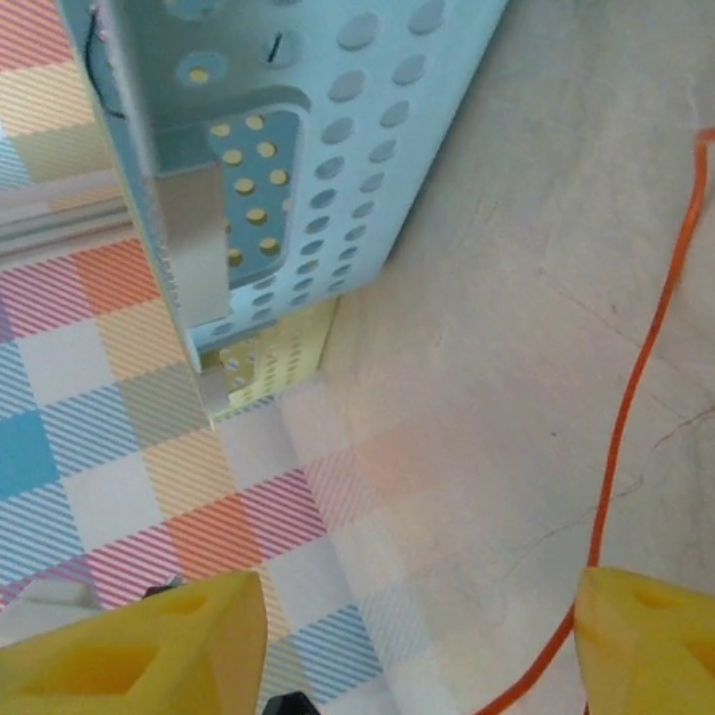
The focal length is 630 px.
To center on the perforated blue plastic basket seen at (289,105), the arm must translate left.
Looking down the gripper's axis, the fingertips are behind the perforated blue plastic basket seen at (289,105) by 6.5 centimeters.
